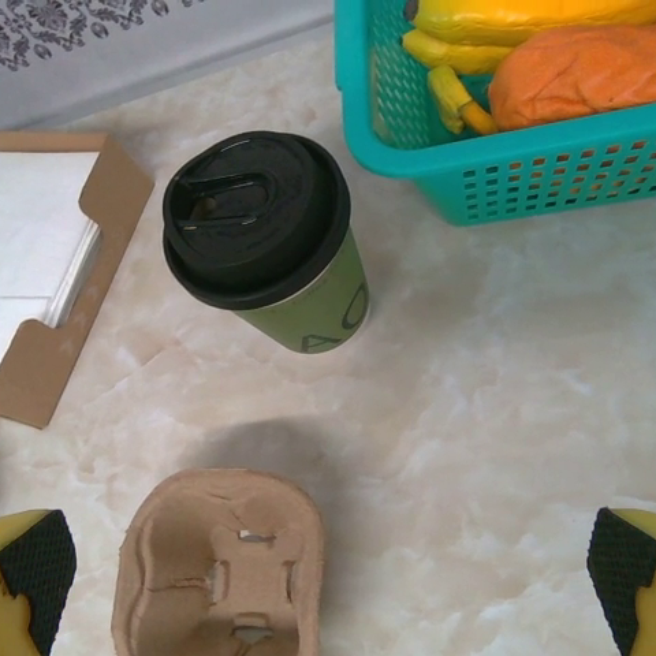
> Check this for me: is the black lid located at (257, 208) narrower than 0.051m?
no
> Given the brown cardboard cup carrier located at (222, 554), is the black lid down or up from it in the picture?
up
